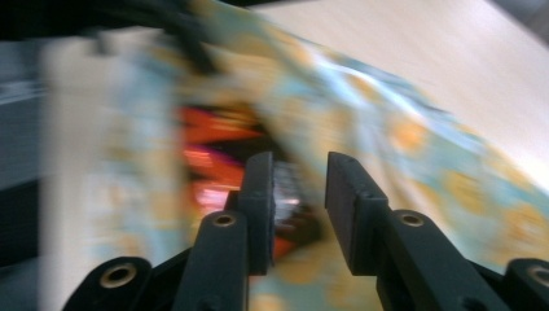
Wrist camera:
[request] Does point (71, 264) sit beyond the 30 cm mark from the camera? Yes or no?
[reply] no
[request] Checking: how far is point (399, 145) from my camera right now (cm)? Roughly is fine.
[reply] Roughly 26 cm.
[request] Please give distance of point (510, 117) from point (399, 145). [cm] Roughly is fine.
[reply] roughly 15 cm
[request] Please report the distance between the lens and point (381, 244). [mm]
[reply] It's about 73 mm away.
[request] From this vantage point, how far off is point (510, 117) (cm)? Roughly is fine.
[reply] Estimated at 30 cm.
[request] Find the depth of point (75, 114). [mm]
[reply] Maybe 269 mm.
